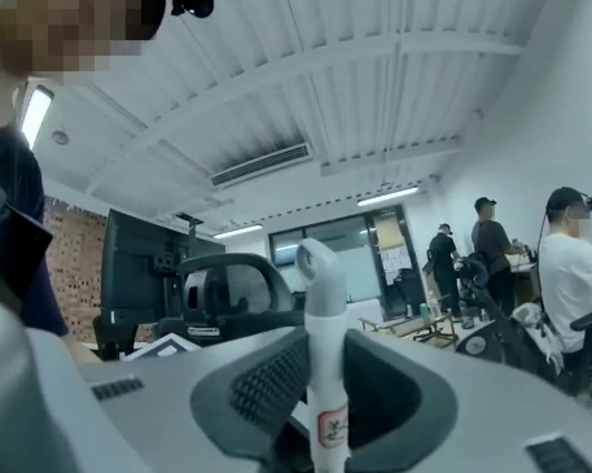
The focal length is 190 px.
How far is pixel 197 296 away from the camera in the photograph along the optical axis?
398mm

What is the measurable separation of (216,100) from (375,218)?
144.30 inches

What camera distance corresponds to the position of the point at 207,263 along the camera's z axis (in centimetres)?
43.2

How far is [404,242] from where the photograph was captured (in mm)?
3802

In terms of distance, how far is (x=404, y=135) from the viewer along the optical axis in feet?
7.582

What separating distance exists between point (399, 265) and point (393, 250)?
0.345m

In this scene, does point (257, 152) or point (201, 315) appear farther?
point (257, 152)

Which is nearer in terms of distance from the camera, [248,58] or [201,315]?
[201,315]

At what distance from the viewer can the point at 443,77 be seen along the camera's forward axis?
52.35 inches

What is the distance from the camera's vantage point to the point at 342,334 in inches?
3.76

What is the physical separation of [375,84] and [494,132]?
1699 millimetres

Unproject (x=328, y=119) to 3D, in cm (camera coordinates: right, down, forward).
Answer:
(34.9, -136.8, 203.8)

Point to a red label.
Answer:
(329, 420)

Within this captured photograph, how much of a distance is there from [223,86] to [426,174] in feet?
12.839

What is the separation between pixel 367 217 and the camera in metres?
4.119

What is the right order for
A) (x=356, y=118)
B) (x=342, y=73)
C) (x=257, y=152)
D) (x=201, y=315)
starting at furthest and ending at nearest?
1. (x=257, y=152)
2. (x=356, y=118)
3. (x=342, y=73)
4. (x=201, y=315)

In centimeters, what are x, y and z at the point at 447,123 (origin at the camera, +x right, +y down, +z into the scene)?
(211.5, -161.2, 200.5)

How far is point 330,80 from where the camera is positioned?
60.29 inches
